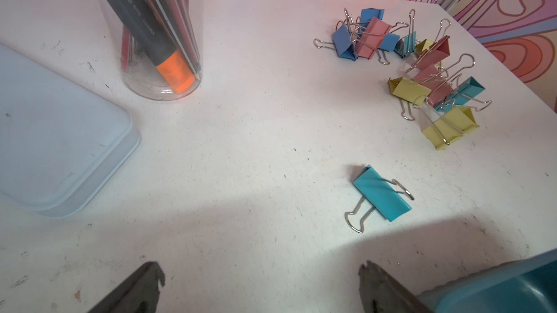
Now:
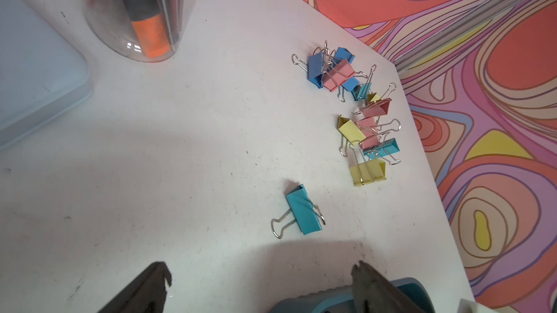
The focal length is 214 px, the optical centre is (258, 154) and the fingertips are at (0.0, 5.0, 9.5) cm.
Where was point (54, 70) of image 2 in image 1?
[104, 127]
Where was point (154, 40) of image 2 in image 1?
[179, 76]
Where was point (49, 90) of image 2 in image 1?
[103, 145]
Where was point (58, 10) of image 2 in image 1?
[103, 83]
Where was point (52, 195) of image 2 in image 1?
[126, 239]
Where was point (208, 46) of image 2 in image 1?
[228, 65]
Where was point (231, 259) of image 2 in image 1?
[311, 268]
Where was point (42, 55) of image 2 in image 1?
[93, 119]
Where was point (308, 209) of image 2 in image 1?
[386, 189]
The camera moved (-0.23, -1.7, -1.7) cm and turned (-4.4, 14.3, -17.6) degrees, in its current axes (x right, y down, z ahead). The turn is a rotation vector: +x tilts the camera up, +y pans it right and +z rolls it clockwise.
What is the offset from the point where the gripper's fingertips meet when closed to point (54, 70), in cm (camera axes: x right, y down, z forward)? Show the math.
Match in image 1: (104, 127)
Lens distortion: small, but non-square pixels can throw off triangulation
Estimated depth ≈ 14.6 cm
Right of the camera ≈ -14.0 cm
Down from the camera ≈ -5.5 cm
From the fingertips = (right, down, depth) - fingertips = (-14.0, -5.5, 14.6) - (0.0, 5.0, 9.5) = (-14.0, -10.5, 5.1) cm
Would closing now pinch that exact spot? no
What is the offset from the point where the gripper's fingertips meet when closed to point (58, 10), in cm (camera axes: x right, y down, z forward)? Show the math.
Match in image 1: (103, 83)
Lens distortion: small, but non-square pixels can throw off triangulation
Estimated depth ≈ 18.5 cm
Right of the camera ≈ -17.4 cm
Down from the camera ≈ -11.8 cm
From the fingertips = (right, down, depth) - fingertips = (-17.4, -11.8, 18.5) - (0.0, 5.0, 9.5) = (-17.4, -16.8, 9.0) cm
Would closing now pinch that exact spot? no
